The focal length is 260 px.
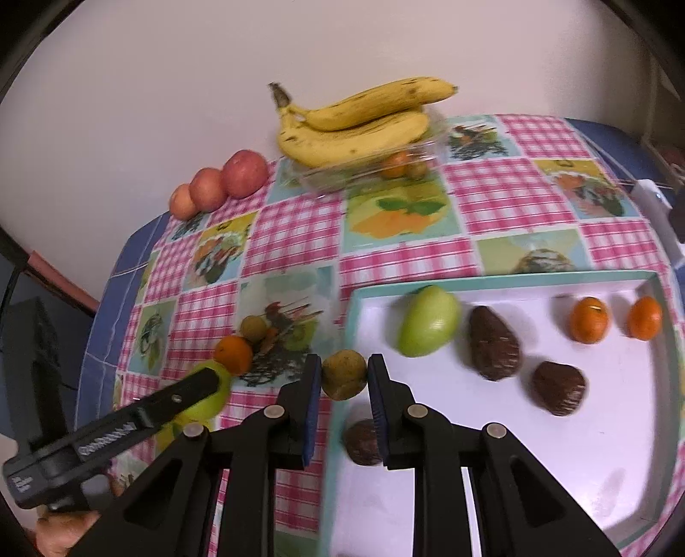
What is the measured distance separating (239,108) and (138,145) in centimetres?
26.1

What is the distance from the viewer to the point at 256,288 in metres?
0.27

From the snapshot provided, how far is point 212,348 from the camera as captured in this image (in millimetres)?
263

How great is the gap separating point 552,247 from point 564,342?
8.5 cm

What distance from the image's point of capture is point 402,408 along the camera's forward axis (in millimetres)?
80

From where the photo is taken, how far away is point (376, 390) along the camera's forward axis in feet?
0.31

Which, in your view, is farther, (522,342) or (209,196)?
(209,196)

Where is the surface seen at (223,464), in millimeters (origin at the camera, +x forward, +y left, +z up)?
(61, 35, -51)

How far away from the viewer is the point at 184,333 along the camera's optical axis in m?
0.29

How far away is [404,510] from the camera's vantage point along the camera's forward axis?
13.3cm

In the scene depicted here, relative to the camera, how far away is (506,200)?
211 mm

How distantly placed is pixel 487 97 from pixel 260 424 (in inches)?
18.28

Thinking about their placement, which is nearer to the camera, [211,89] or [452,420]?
[452,420]

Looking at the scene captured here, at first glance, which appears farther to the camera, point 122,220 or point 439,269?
point 122,220

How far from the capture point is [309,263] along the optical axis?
26.0 centimetres

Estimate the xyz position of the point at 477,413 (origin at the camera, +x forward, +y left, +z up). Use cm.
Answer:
(15.0, -9.4, -8.2)

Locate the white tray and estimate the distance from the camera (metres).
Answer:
(492, 279), 0.164 metres

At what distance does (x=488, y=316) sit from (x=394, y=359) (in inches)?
2.99

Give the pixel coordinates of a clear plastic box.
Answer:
(368, 169)

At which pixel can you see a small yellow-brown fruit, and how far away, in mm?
(345, 374), 119 mm
